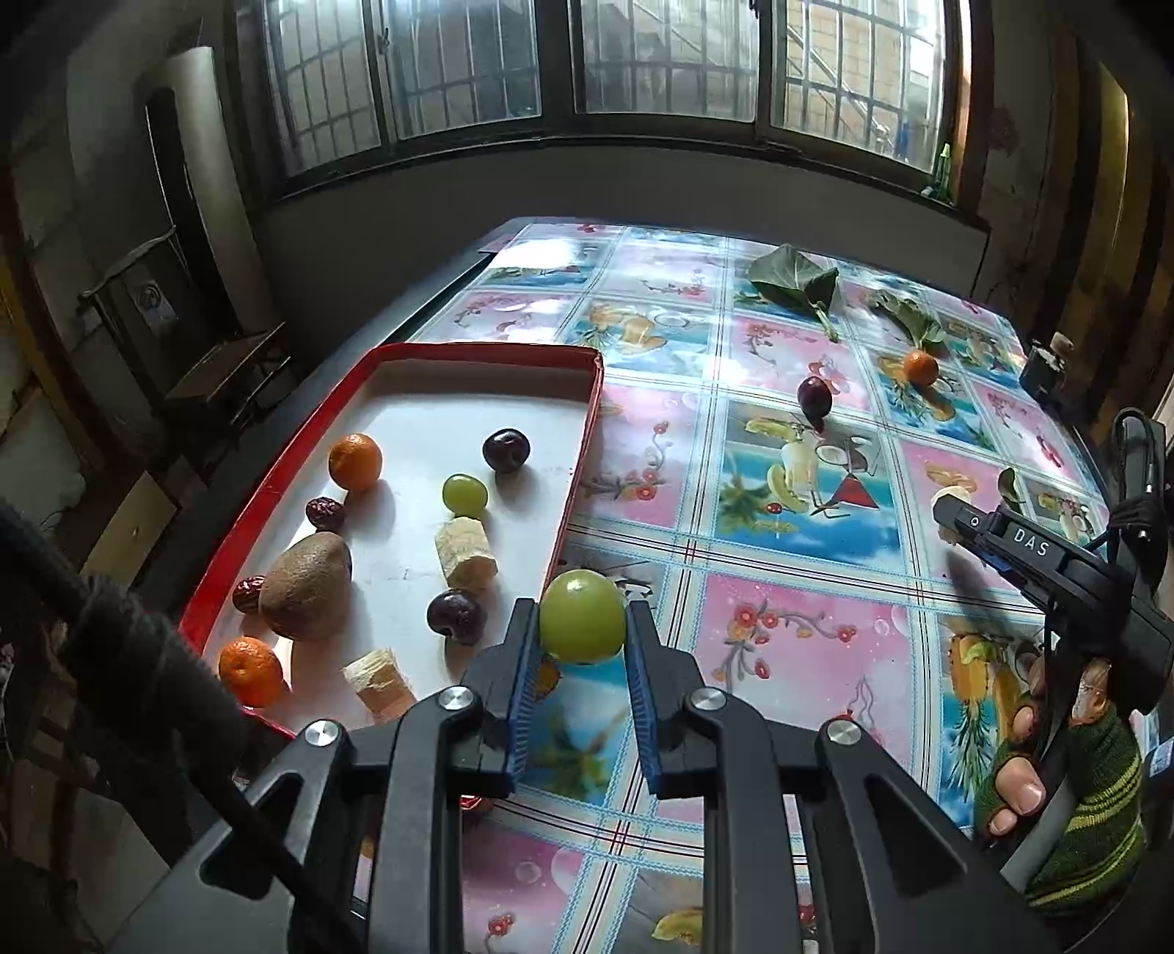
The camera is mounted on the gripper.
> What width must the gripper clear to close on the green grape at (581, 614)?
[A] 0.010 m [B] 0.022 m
B
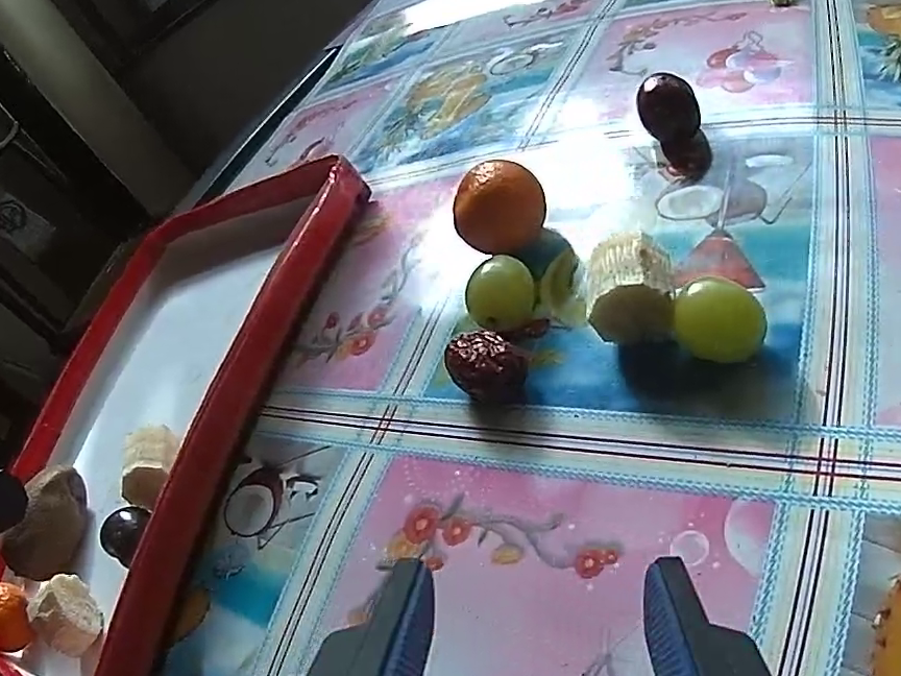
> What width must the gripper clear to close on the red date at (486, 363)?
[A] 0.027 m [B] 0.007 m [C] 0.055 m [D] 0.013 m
A
